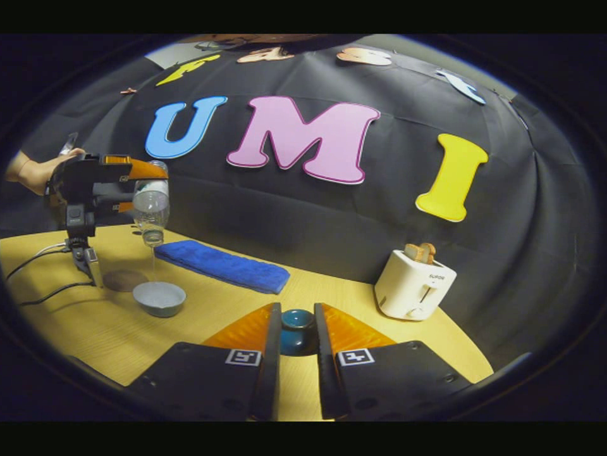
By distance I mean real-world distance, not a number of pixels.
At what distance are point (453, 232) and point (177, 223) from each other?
3.198 feet

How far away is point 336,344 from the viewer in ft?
0.263

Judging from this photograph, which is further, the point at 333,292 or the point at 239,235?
the point at 239,235

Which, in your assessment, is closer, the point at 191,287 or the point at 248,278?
the point at 191,287

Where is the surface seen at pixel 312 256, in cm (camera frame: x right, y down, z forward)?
(2.7, 9.5, 56.1)

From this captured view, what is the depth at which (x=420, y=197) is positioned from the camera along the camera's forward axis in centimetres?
46.5

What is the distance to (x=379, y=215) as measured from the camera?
1.634ft

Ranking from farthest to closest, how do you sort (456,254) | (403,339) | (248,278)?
(456,254) > (248,278) > (403,339)

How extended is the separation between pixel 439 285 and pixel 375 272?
0.785ft

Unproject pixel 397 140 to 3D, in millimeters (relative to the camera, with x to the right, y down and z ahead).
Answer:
(264, -286, 427)

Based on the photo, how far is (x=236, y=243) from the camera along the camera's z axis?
58.2cm

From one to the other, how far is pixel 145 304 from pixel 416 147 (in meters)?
0.730

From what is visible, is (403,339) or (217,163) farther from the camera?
(217,163)

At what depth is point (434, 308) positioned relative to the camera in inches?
13.37

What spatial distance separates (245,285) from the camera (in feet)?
1.260

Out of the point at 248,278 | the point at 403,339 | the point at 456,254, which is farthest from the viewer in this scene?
the point at 456,254

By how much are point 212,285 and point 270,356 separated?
343 millimetres

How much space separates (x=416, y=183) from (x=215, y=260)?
60.1 centimetres

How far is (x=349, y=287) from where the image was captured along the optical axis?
1.665ft

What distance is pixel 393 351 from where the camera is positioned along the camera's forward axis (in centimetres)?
5.9

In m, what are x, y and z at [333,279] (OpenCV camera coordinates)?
(0.091, 0.173, 0.551)

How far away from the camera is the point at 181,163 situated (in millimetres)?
520

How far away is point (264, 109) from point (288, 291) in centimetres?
57.2
